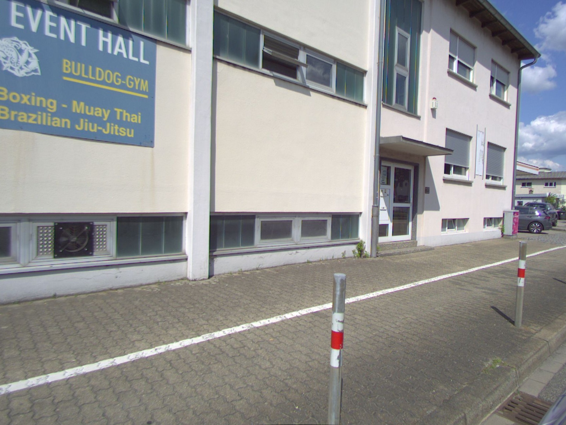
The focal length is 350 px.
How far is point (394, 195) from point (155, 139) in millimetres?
6307

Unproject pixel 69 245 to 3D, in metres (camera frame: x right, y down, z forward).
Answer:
(-2.81, 0.42, 4.80)

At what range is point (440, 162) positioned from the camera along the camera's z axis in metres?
10.4

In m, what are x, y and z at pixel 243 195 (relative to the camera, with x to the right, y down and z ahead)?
(-0.68, -0.28, 6.18)

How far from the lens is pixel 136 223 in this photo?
5.13 m

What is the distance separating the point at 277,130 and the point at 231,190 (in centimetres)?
145

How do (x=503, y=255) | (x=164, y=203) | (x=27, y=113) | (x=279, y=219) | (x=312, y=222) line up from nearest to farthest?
(x=27, y=113) → (x=164, y=203) → (x=279, y=219) → (x=312, y=222) → (x=503, y=255)

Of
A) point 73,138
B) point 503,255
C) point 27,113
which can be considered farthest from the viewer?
point 503,255

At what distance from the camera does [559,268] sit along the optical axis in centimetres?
761

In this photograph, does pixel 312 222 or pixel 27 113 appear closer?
pixel 27 113

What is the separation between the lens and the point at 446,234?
10.8 metres

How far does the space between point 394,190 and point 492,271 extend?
310cm

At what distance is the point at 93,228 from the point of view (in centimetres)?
478

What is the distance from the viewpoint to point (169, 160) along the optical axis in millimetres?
5357

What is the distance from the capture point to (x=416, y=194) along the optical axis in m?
9.79

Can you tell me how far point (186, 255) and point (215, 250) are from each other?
546 mm

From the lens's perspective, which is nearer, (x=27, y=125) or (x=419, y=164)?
(x=27, y=125)

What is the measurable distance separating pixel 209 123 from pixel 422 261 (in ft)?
17.5

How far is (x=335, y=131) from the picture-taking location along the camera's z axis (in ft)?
24.7

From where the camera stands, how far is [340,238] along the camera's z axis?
785 cm

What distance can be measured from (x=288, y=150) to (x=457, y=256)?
524 cm

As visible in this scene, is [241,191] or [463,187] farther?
[463,187]

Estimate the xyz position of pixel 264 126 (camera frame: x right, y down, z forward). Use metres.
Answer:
(-0.34, -1.49, 6.38)
